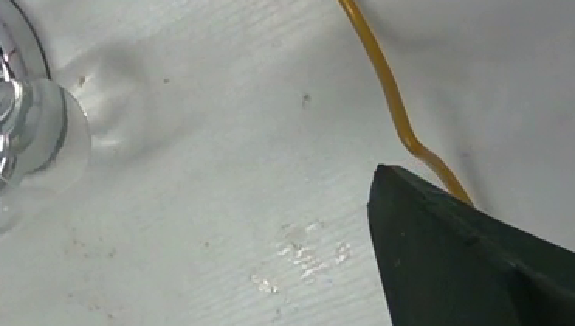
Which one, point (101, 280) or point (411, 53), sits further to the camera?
point (101, 280)

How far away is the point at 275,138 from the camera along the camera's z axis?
30.0 centimetres

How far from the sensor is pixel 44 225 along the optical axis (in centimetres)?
33.4

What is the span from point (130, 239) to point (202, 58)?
0.319 feet

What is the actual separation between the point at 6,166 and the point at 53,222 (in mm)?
39

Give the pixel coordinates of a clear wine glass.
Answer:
[42, 135]

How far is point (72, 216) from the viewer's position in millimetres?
330

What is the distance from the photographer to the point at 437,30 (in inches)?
10.84

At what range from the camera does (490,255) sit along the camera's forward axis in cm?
9.7

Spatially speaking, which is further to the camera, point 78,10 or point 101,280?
point 101,280

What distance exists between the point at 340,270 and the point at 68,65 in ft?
0.51

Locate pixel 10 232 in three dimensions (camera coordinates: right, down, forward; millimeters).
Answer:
(-144, 36, 339)

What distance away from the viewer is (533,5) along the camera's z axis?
267 millimetres

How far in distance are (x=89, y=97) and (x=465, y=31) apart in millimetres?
170

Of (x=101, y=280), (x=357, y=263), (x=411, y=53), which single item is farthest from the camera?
(x=101, y=280)

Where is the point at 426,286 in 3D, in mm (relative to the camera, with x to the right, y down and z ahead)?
(23, 20, 119)

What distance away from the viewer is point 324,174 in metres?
0.30

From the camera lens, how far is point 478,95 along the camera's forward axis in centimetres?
28.0
